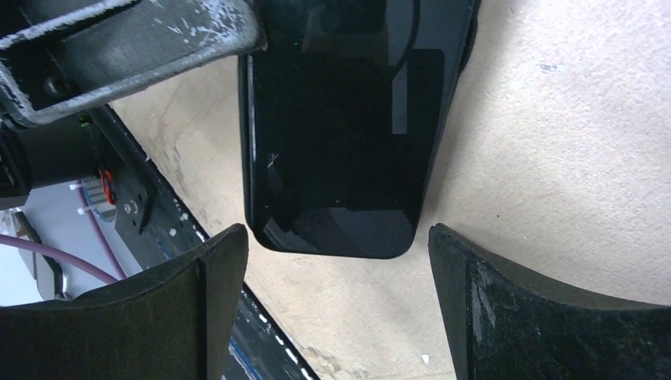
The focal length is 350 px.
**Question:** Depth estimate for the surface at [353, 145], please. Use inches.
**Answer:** I'd say 5.1 inches.

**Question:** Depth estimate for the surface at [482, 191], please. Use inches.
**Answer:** I'd say 5.6 inches.

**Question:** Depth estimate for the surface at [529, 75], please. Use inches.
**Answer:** I'd say 4.8 inches.

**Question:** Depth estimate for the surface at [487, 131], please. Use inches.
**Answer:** I'd say 5.3 inches.

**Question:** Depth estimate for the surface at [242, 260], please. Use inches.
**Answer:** I'd say 5.6 inches.

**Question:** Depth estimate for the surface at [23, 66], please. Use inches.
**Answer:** I'd say 4.2 inches.

